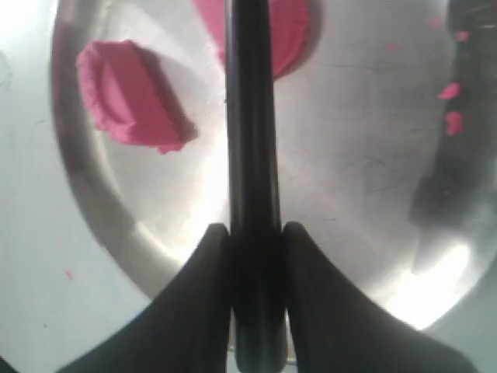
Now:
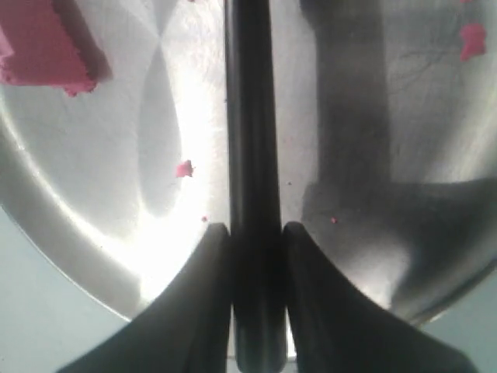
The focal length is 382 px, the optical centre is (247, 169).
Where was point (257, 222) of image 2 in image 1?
moved
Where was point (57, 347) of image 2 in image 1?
out of view
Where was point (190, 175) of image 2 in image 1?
hidden
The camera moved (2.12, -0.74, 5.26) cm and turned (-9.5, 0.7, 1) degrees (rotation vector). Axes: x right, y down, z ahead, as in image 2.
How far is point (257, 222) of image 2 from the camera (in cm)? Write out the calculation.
In image 1: it moved, so can't triangulate
Depth by eye ≈ 10.8 cm
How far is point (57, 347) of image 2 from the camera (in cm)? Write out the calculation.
In image 1: out of view, so can't triangulate
Depth by eye ≈ 25.9 cm
